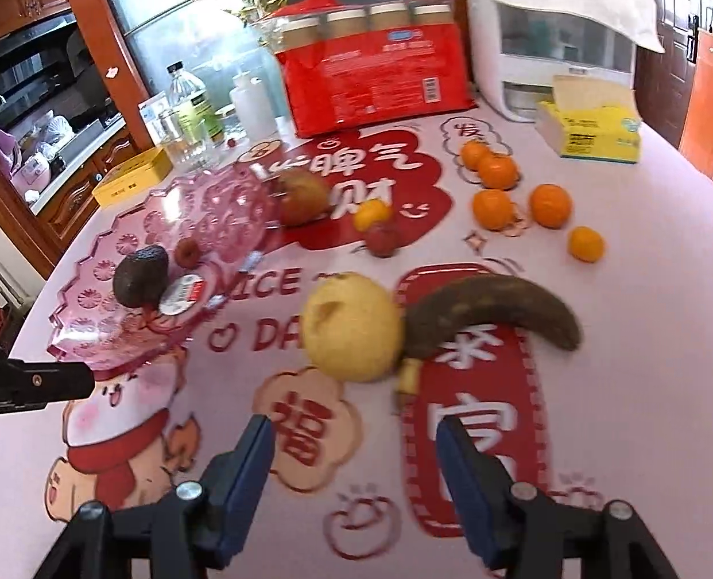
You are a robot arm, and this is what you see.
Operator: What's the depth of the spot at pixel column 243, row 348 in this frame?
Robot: 0.276 metres.
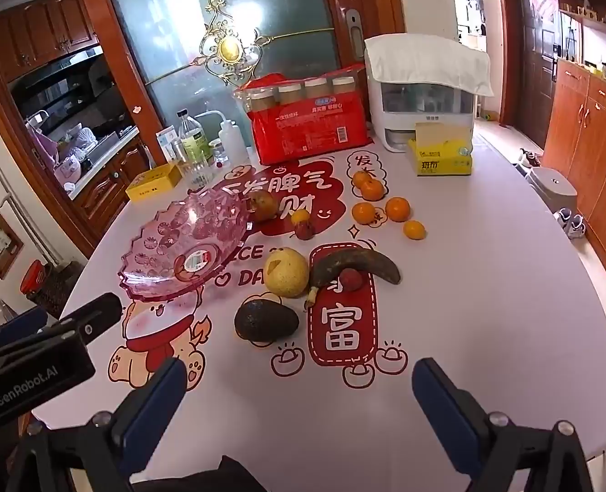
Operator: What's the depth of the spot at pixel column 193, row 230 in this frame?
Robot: 0.551 metres.
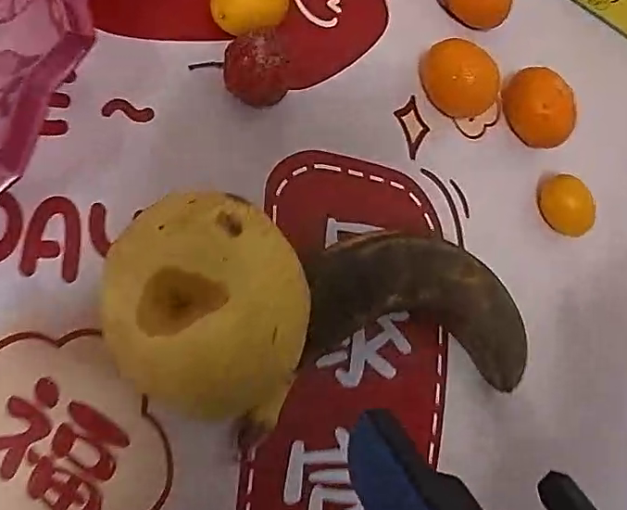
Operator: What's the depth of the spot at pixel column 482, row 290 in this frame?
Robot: 0.240 metres.
